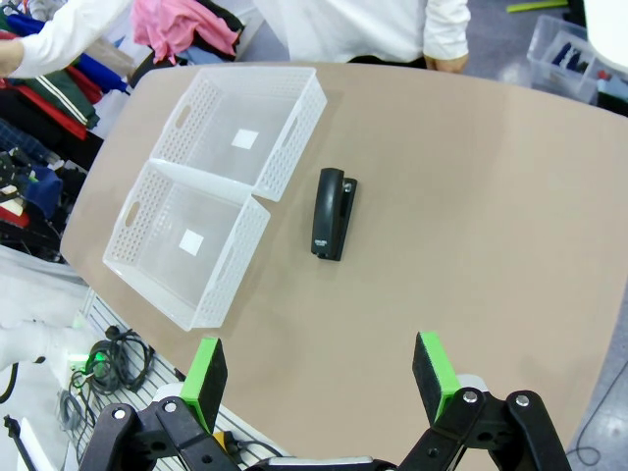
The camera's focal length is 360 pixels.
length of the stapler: 11.4 cm
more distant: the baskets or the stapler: the baskets
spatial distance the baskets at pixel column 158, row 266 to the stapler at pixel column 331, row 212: 37.0 cm
